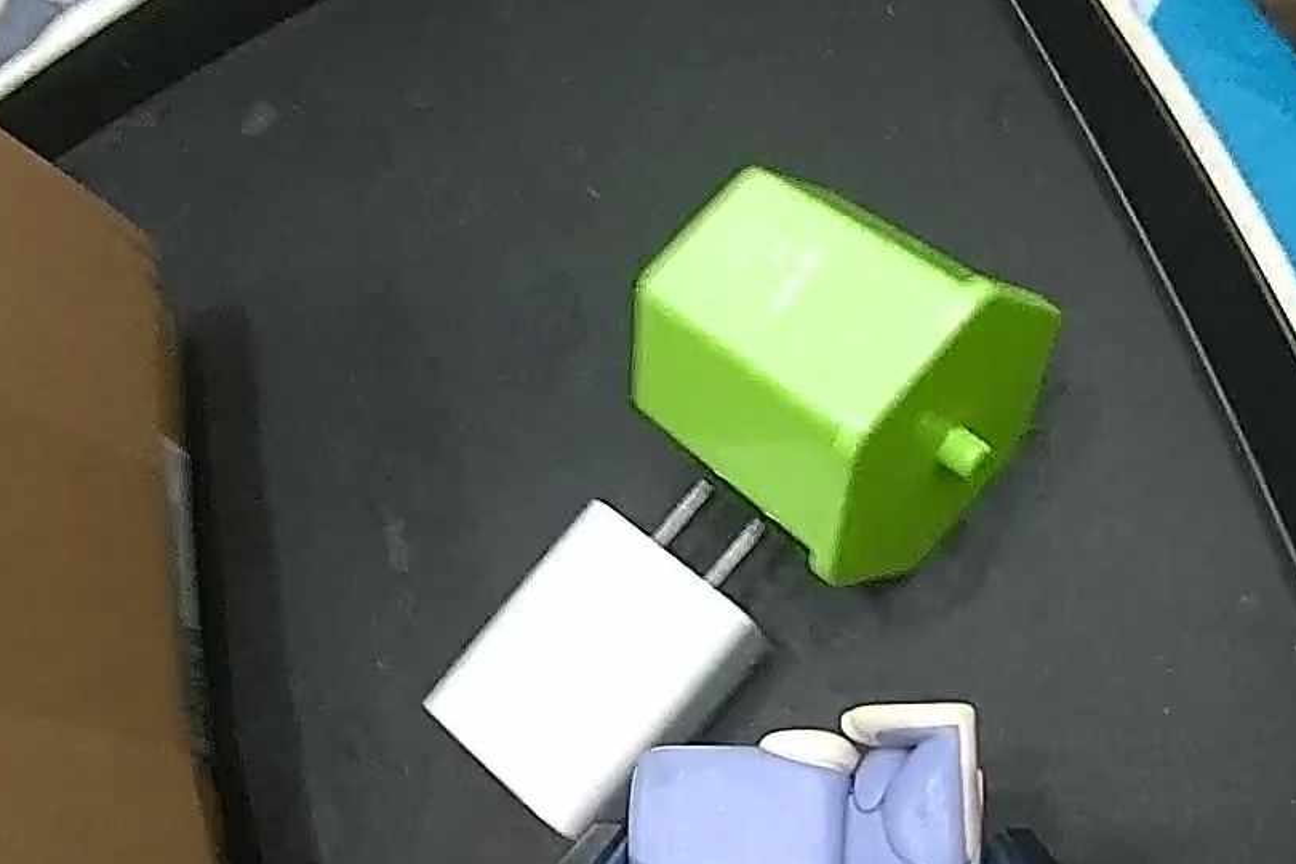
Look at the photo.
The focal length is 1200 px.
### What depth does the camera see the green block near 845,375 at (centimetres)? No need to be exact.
17

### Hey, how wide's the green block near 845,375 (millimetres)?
63

